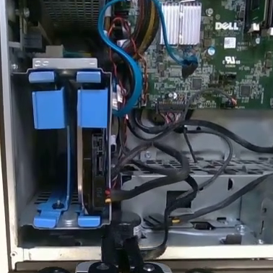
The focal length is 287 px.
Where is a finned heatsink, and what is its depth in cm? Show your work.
Position in the image: (182, 22)
Endpoints: (181, 1), (181, 45)
Apparent size = 45 − 1 = 44 px
Actual size ≈ 4.7 cm
Distance from the camera = focal length × actual size / apparent size = 287 × 4.7 / 44 = 30.7 cm
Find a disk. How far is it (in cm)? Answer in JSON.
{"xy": [100, 165], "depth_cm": 21.3}
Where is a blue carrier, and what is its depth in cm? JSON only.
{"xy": [48, 109], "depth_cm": 20.0}
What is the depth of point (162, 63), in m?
0.326
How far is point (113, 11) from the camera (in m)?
0.286
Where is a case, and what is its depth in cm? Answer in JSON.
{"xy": [211, 253], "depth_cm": 20.8}
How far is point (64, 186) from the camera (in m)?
0.305
